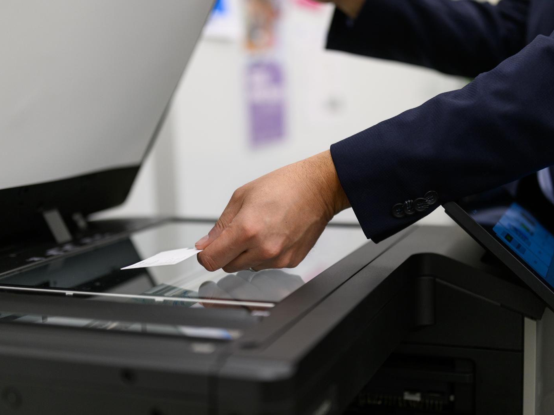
Prompt: How far is it from the touchscreen display located at 536,247 over to the purple poster on wall located at 265,101?
[A] 569.6 centimeters [B] 300.2 centimeters [C] 158.2 centimeters [D] 1081.0 centimeters
Response: C

Prompt: the purple poster on wall located at 265,101 how wide
[A] 2.6 centimeters [B] 9.6 centimeters [C] 5.0 centimeters
Response: B

Prompt: Okay, and how long is the purple poster on wall located at 265,101?
[A] 22.5 centimeters [B] 39.4 centimeters [C] 12.9 centimeters
Response: A

Prompt: How far away does the purple poster on wall located at 265,101 sit from the point where this was shot?
[A] 436.0 centimeters [B] 233.8 centimeters
Response: B

